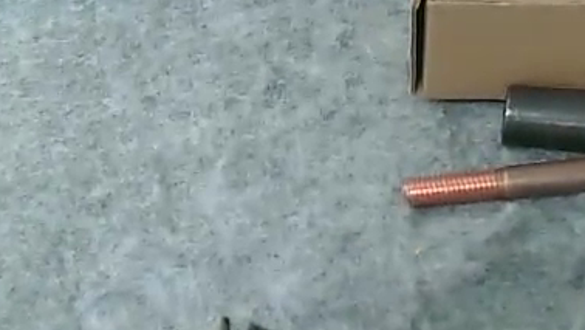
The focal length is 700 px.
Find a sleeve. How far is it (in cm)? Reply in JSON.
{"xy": [567, 120], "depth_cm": 20.5}
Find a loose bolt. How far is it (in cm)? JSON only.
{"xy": [537, 177], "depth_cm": 20.1}
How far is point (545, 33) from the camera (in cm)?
20.1
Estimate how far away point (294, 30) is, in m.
0.241
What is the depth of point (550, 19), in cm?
19.7
